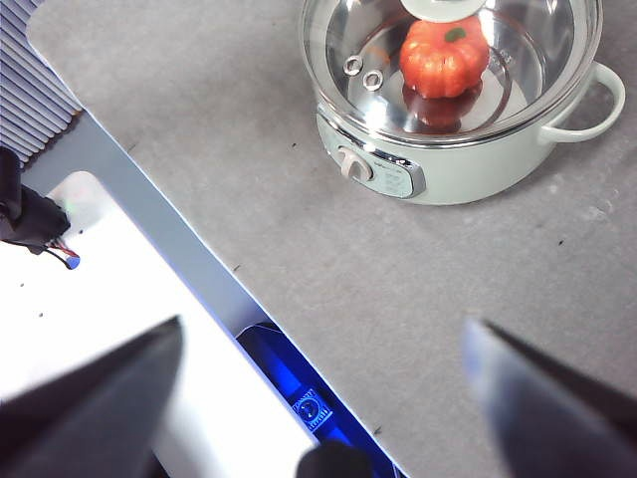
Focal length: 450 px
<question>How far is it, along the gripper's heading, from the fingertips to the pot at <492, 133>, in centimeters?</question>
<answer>Roughly 22.5 cm ahead of the tips.</answer>
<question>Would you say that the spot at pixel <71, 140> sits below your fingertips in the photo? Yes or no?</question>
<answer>No.</answer>
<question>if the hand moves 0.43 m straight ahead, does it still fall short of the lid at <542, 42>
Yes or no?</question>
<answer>No.</answer>
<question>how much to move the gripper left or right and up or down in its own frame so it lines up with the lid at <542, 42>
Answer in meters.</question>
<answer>You'd move 0.197 m right and 0.090 m up.</answer>
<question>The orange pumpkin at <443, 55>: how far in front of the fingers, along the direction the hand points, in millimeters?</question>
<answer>Something like 321 mm.</answer>
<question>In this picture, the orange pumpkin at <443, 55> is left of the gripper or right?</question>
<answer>Right, as far as I can tell.</answer>
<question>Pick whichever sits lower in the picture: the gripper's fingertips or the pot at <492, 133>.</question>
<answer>The gripper's fingertips are lower in the picture.</answer>
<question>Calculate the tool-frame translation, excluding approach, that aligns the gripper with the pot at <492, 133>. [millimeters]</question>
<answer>Shift 124 mm right and 23 mm up.</answer>
